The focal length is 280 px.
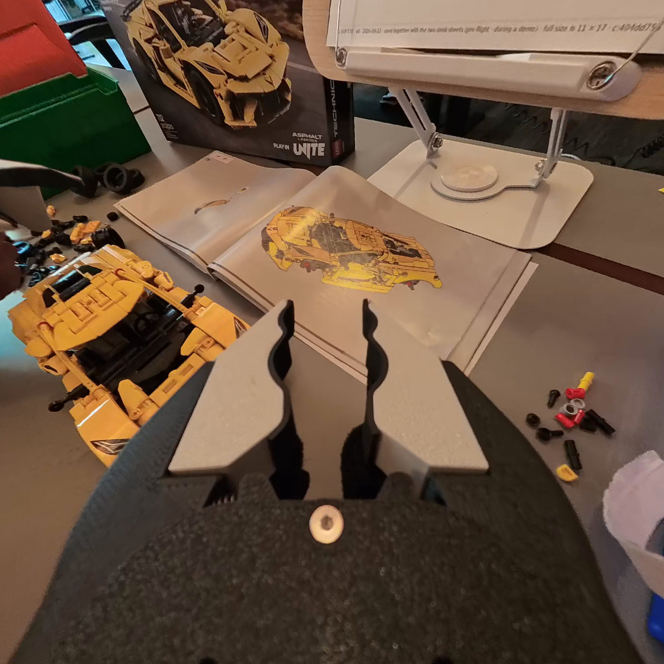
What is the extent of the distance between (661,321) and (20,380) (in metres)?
0.56

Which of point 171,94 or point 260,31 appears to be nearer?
point 260,31

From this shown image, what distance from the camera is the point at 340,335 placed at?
0.24 m

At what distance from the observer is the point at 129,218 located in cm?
39.8

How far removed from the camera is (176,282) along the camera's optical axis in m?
0.32

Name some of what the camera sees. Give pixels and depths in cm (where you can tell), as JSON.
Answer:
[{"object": "open instruction booklet", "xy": [359, 222], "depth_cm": 30.0}, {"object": "grey table", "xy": [574, 323], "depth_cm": 22.1}, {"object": "half-built yellow lego car", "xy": [118, 334]}]

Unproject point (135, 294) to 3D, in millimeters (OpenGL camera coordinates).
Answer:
(-149, 28, -211)

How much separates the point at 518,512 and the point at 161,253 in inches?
16.22

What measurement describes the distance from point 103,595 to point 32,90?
0.86 m

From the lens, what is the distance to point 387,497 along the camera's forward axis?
57 mm

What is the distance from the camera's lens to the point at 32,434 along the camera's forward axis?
233 mm

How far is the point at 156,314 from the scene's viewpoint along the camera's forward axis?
24.0 cm

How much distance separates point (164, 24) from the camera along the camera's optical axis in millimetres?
373

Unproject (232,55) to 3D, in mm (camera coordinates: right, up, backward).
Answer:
(-128, 353, -357)

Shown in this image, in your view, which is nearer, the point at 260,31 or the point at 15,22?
the point at 260,31

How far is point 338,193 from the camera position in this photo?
31.0 cm

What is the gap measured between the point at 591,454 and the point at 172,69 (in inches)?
26.13

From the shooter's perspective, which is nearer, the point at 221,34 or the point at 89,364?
the point at 89,364
